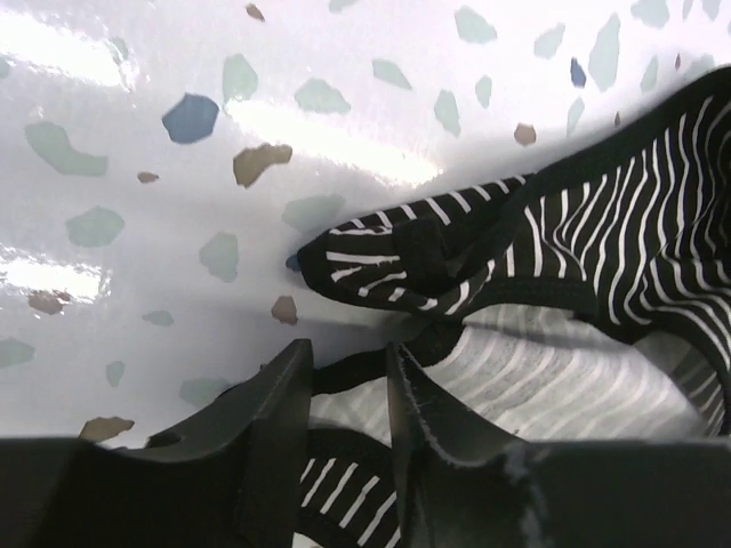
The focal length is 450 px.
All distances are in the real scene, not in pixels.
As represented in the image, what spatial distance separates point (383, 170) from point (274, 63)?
47mm

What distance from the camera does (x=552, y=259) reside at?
0.554ft

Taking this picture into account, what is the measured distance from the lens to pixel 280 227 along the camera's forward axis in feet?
0.467

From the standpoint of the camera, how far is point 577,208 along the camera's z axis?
0.577ft

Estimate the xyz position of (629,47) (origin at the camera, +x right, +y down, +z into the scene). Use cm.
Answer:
(10.2, -9.1, 17.4)

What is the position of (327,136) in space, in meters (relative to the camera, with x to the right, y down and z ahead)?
(-0.014, -0.045, 0.140)

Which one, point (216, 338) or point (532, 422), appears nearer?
point (216, 338)

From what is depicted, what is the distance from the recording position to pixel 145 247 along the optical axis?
12.9cm

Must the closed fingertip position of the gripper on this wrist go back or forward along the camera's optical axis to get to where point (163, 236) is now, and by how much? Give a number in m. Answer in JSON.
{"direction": "back", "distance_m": 0.018}

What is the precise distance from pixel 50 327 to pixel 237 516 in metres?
0.099

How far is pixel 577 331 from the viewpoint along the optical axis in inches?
6.81

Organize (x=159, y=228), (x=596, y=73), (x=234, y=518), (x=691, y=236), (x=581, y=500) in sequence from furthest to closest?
(x=691, y=236)
(x=596, y=73)
(x=159, y=228)
(x=234, y=518)
(x=581, y=500)

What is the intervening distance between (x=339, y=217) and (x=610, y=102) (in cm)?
12.2

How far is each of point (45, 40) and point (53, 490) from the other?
0.123 meters

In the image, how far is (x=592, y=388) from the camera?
16.4 centimetres

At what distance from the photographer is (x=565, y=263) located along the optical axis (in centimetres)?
17.3

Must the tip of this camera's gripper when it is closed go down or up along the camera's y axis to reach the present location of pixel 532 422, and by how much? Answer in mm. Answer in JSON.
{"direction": "down", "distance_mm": 30}

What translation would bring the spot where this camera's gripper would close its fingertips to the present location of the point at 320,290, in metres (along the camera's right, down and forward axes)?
(-0.009, -0.020, 0.001)

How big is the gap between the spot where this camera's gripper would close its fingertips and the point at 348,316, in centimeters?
1.5

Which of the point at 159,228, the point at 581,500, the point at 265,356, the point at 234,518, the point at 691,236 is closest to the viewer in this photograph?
the point at 581,500

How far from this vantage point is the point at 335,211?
0.484 ft

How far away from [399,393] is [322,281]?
5.7cm

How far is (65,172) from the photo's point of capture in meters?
0.118

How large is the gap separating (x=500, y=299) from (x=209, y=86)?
0.383 feet

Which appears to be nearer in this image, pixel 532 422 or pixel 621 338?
pixel 532 422

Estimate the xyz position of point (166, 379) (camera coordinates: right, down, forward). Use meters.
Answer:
(-0.066, 0.032, 0.141)

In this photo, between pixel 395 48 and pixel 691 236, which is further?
pixel 691 236
